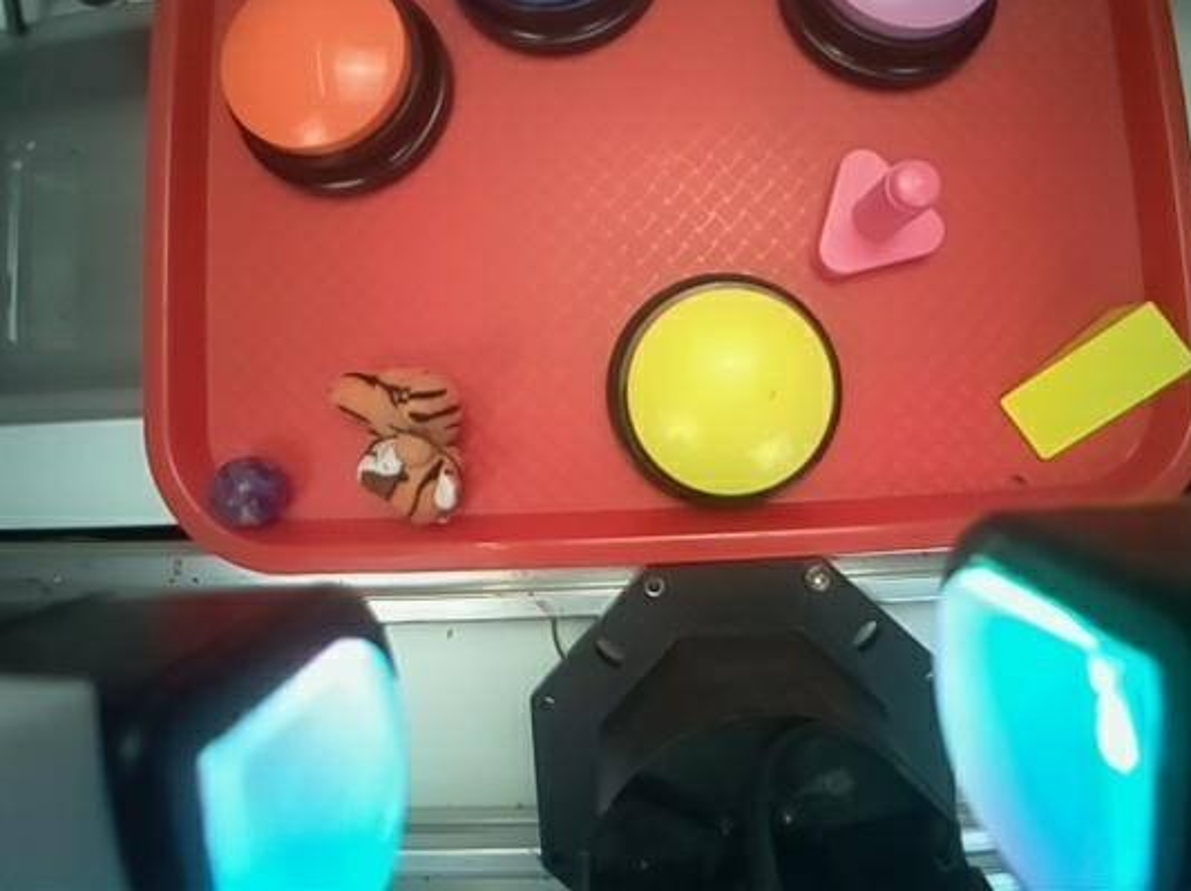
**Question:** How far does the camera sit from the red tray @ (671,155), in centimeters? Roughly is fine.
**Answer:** 29

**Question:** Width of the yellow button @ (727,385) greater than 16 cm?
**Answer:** No.

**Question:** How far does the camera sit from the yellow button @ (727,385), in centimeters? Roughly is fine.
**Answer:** 25

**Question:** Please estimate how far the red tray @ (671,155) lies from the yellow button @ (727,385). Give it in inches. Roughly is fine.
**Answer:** 4

